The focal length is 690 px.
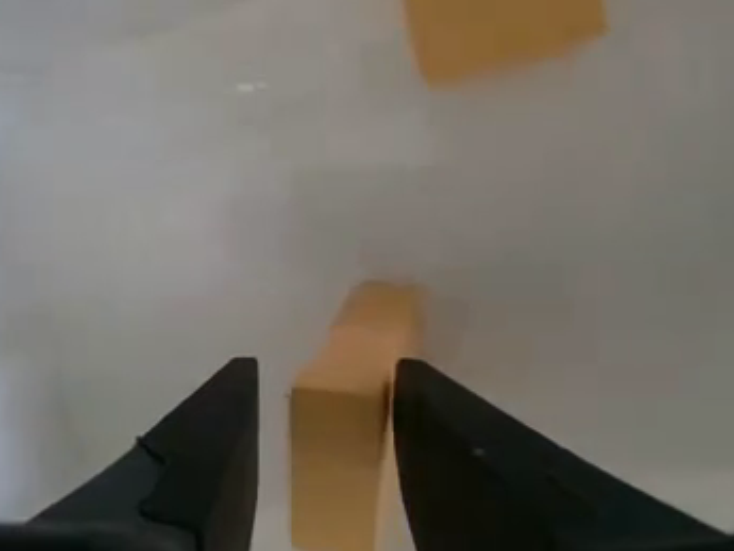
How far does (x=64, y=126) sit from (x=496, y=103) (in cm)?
9.7

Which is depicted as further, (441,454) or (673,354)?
(673,354)

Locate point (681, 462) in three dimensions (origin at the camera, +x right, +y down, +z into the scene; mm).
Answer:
(68, 41, 161)

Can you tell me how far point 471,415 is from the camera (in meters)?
0.088

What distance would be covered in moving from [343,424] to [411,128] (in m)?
0.072

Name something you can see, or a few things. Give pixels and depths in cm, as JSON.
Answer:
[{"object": "white plastic tub", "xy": [109, 164], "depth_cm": 15.4}]

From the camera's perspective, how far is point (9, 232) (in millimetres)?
159

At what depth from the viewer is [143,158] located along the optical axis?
15.3 cm

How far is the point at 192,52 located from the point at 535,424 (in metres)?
0.113

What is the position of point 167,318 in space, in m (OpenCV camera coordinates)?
(-0.049, 0.010, 0.163)

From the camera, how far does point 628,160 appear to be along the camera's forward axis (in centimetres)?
14.7

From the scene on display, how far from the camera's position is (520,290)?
0.155 m

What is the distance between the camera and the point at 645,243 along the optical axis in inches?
5.93

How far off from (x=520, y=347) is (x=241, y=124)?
3.10 inches

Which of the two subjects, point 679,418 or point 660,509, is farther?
point 679,418

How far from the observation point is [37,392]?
0.169 m

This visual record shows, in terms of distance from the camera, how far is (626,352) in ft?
0.513
